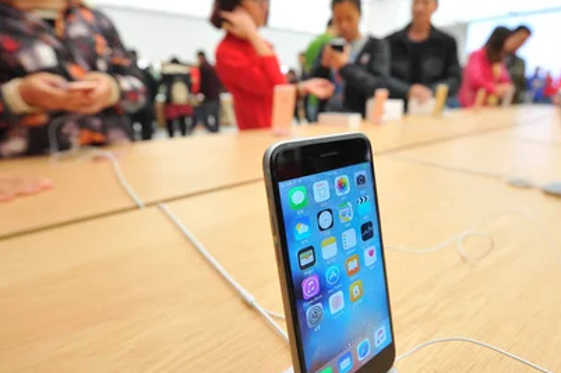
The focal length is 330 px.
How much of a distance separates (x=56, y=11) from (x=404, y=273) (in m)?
1.12

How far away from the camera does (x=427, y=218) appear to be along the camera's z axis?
1.68 ft

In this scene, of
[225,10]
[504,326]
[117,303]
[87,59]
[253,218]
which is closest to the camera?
[504,326]

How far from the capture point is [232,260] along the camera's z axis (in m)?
0.43

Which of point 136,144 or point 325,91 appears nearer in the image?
point 136,144

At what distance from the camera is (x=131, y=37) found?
6.48m

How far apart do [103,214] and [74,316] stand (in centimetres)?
27

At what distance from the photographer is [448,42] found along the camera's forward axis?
1.97 meters

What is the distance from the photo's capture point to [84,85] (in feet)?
2.70

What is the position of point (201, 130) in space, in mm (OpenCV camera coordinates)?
(-1112, -846, 4983)

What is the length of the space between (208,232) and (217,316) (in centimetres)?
19

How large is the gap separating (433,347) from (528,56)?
855 cm

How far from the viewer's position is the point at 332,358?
0.69ft

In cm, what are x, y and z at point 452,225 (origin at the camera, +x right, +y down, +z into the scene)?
(27, 6, 49)

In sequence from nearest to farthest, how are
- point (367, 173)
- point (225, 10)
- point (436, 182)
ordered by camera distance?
point (367, 173) < point (436, 182) < point (225, 10)

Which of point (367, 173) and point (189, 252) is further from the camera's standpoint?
point (189, 252)

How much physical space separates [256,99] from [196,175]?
0.74 m

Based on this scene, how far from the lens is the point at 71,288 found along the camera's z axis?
387 millimetres

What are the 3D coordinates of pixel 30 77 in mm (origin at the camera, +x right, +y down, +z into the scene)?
(-560, -254, 817)

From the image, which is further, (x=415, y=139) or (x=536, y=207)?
(x=415, y=139)

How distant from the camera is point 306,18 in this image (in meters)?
6.62

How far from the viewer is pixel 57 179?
78 centimetres

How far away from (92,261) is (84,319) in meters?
0.11
